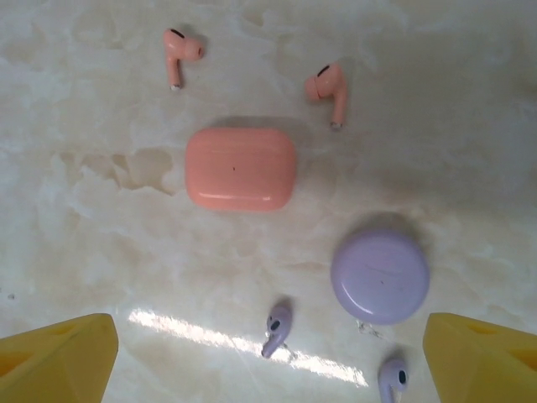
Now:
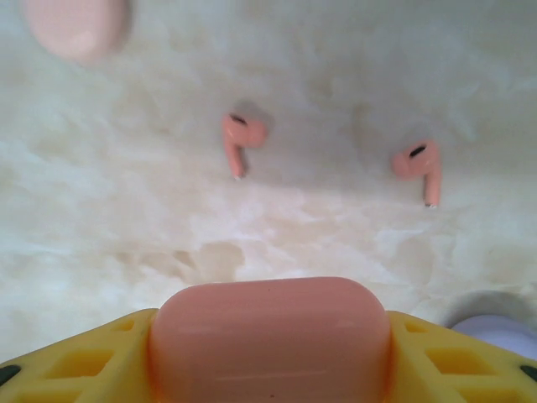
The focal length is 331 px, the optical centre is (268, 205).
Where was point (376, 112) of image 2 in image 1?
[297, 42]
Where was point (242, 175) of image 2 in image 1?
[177, 87]
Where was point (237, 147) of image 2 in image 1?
[175, 59]
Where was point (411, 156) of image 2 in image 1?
[318, 76]
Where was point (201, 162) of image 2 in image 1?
[146, 75]
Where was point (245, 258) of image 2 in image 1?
[173, 164]
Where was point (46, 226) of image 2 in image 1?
[3, 123]
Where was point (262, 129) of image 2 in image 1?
[198, 47]
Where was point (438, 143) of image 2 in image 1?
[347, 73]
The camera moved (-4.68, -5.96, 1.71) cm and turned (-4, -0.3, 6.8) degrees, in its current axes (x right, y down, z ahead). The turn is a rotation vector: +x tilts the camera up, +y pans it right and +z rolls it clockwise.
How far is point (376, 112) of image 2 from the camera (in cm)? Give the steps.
In image 1: (297, 42)
Lens distortion: small
Without the rotation = (297, 42) rotated by (4, 0.3, -6.8) degrees = (278, 10)
Shift in y = 10 - 112 = -102 px
Pixels from centre = 10 - 205 = -195 px
Depth = (focal length · move down - pixels from centre · move ahead) / shift = (331 · (-5.96) - (-195) · 1.71) / (-102) = (-1972.76 - (-333.45)) / (-102) = -1639.31 / (-102) = 16.1 cm
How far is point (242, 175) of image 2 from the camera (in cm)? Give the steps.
In image 1: (177, 87)
Lens distortion: small
Without the rotation = (177, 87) rotated by (4, 0.3, -6.8) degrees = (161, 72)
Shift in y = 72 - 175 = -103 px
Pixels from centre = 72 - 205 = -133 px
Depth = (focal length · move down - pixels from centre · move ahead) / shift = (331 · (-5.96) - (-133) · 1.71) / (-103) = (-1972.76 - (-227.43)) / (-103) = -1745.33 / (-103) = 16.9 cm
